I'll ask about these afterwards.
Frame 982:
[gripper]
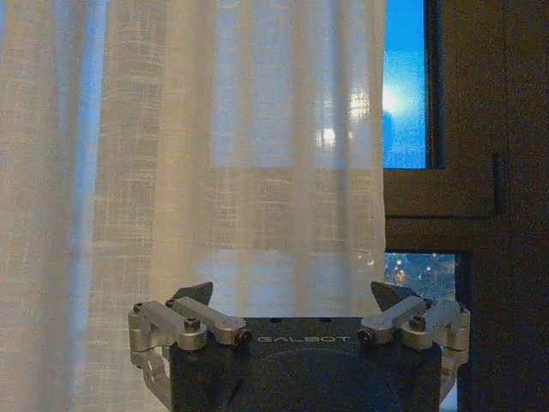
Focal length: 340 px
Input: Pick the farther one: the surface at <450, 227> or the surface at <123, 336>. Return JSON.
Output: {"result": "surface at <450, 227>"}
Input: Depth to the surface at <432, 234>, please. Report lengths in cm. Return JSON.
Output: {"result_cm": 47.7}
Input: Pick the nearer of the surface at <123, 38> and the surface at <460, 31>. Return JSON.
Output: {"result": "surface at <123, 38>"}
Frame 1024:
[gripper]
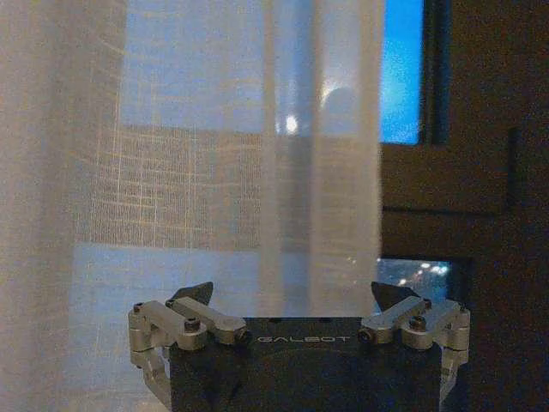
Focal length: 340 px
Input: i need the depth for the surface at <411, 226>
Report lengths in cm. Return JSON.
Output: {"result_cm": 35.0}
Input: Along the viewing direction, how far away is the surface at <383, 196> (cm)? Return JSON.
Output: {"result_cm": 34.5}
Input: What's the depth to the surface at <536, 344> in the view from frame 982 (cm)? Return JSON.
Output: {"result_cm": 46.2}
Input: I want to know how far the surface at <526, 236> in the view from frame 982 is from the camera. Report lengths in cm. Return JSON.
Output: {"result_cm": 47.0}
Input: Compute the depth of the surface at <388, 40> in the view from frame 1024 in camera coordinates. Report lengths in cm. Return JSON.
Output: {"result_cm": 36.2}
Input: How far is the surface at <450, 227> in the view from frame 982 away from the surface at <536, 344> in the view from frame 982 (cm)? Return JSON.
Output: {"result_cm": 19.5}
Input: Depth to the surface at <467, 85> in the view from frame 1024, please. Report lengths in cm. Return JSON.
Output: {"result_cm": 35.2}
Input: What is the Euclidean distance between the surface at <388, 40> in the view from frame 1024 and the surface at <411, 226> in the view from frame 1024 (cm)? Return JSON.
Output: {"result_cm": 19.9}
